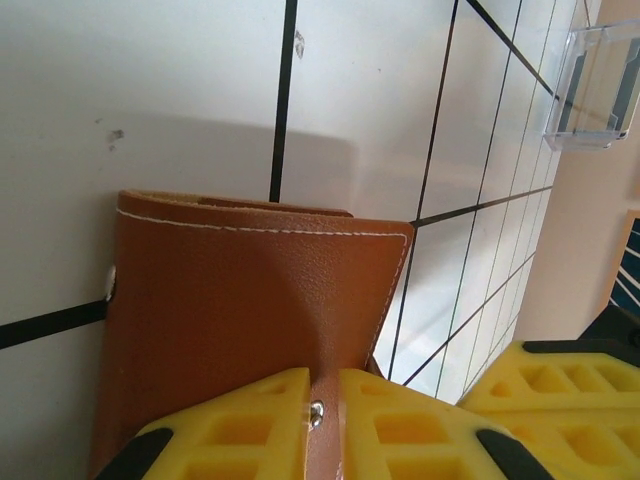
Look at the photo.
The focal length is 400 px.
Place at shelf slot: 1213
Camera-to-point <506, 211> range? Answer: 35.1 cm
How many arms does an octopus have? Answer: An octopus has eight arms.
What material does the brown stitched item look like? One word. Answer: Leather
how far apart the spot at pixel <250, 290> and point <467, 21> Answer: 16.9 cm
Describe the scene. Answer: A brown leather-look item with pale stitching and a metal snap lies on a white surface marked with black grid lines. Yellow gripper fingers with dark parts reach in from the bottom. A clear plastic container sits near the upper right.
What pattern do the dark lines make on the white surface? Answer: A grid of squares
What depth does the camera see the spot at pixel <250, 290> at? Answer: 7.4 cm
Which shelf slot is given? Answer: Slot 1213
